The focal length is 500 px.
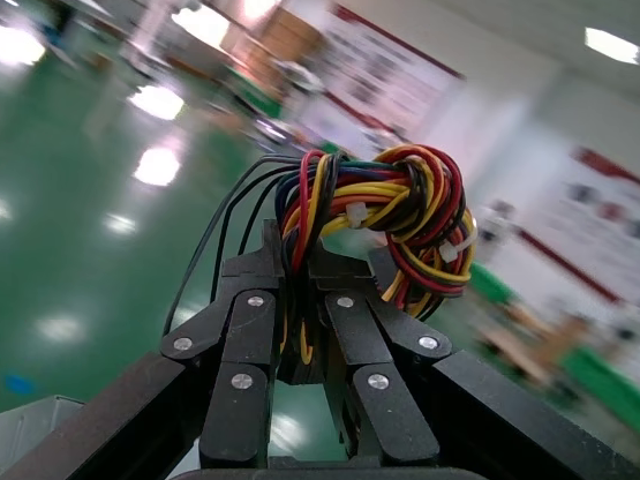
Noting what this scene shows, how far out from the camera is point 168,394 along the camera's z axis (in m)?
0.087

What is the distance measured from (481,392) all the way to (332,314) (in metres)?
0.034

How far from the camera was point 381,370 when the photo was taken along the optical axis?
93mm

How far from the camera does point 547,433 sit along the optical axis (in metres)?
0.082

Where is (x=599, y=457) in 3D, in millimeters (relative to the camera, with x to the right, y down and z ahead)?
(40, 31, 78)

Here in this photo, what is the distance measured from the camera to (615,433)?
4.152m

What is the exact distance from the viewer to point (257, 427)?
3.03 inches

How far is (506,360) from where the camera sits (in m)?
4.343

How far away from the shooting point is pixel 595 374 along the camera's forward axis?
13.783ft

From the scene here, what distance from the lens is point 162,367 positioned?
0.090m

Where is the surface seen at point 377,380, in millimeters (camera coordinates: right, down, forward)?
(10, 24, 90)

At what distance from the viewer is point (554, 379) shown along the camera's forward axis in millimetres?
4292

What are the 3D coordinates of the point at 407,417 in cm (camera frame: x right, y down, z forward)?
(1.4, 2.8, 8.2)
